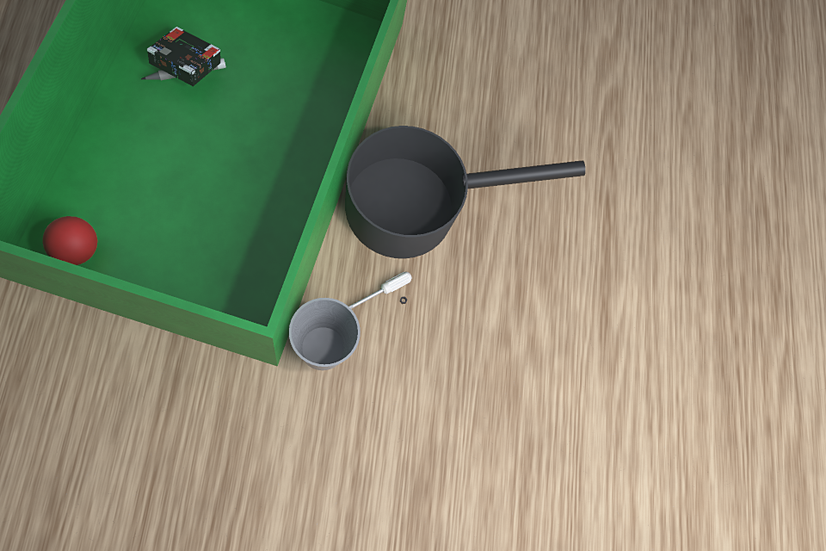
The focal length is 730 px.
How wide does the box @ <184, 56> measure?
88 millimeters
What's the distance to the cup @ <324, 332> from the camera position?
1027 millimeters
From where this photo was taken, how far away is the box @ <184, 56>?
1073 millimeters
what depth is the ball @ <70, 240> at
954 millimeters
